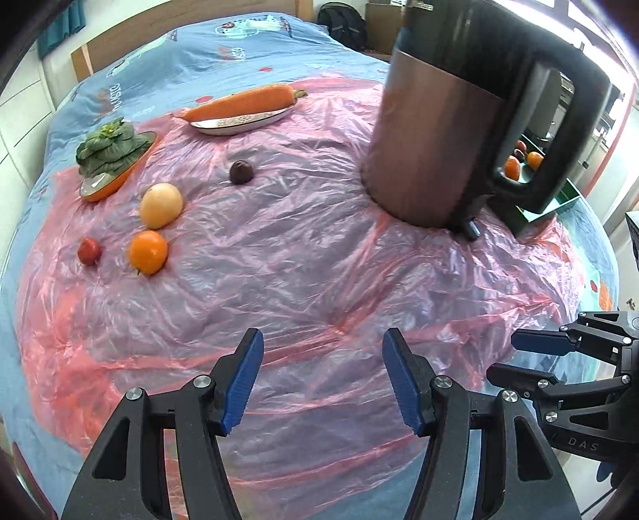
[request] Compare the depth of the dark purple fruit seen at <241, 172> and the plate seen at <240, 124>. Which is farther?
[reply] The plate is further.
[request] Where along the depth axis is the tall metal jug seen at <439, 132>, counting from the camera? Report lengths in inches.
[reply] Estimated at 6.1 inches.
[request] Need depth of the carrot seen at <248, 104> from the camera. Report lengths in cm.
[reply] Roughly 31.5 centimetres from the viewpoint.
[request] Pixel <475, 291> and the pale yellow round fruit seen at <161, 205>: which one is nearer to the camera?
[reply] Pretty sure it's pixel <475, 291>.
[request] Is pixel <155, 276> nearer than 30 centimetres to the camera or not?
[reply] Yes
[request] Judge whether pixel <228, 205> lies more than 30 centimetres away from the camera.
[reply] No
